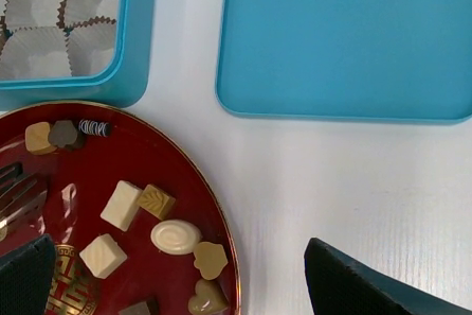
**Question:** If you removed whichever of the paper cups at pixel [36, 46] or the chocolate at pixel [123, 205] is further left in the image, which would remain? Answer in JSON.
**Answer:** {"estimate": "the chocolate"}

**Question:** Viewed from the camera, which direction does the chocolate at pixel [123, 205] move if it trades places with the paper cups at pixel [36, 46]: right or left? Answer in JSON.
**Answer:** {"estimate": "left"}

